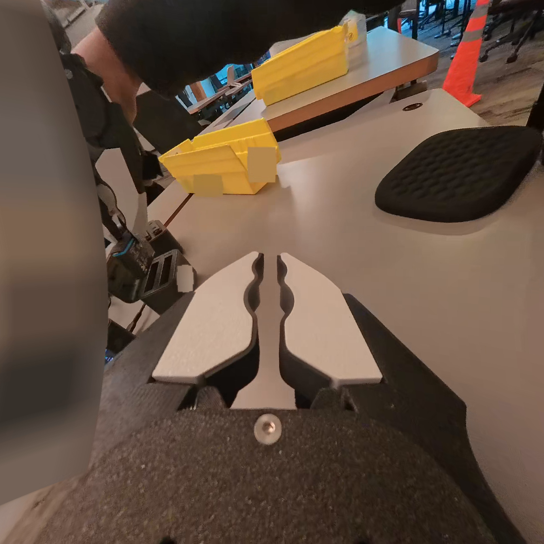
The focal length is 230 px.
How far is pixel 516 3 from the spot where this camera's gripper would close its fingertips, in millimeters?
767

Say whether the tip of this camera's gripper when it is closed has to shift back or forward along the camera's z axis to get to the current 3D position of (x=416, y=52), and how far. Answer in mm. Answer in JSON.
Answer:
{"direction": "forward", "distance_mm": 387}

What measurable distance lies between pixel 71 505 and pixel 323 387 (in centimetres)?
5.6

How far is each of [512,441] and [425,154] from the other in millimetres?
310

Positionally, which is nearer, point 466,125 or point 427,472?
point 427,472

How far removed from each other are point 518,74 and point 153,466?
11.000ft

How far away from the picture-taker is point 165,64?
227 mm

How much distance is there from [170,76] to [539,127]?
2.559 feet

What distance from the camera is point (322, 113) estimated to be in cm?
62.4

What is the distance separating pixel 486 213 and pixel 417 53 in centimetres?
53.8

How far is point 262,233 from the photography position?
1.144 feet

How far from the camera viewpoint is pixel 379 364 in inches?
2.65

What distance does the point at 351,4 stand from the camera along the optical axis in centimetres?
21.7

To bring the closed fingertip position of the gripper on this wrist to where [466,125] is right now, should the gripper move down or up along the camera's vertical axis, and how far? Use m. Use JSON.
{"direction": "up", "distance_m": 0.214}

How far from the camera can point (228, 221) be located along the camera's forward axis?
41.8 cm

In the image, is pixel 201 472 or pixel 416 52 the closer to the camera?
pixel 201 472

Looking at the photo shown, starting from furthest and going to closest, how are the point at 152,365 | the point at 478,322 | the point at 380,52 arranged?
the point at 380,52, the point at 478,322, the point at 152,365

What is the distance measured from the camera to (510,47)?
2.452m

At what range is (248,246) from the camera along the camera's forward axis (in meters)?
0.338

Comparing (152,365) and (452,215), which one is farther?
(452,215)

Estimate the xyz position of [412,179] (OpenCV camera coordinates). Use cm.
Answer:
(16.7, -11.0, 27.3)

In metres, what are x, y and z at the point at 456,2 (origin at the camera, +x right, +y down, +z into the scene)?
(2.751, -4.015, 3.407)

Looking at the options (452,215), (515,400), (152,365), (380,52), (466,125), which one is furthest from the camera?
(380,52)

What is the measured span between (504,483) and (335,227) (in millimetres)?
247

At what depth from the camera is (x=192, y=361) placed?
0.067 metres

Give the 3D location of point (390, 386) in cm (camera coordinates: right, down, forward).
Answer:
(3.2, 3.1, 6.2)

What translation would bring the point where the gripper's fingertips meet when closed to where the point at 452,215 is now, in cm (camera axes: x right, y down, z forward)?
(18.1, -4.7, 8.4)
